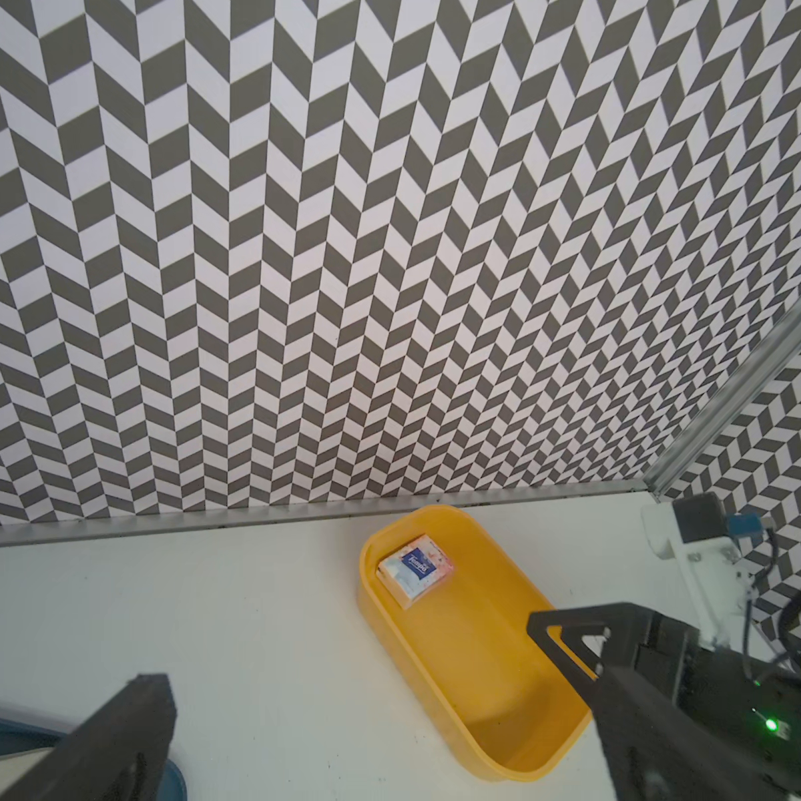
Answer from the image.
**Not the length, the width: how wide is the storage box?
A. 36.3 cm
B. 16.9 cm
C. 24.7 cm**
B.

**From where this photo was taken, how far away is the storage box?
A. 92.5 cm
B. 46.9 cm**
B.

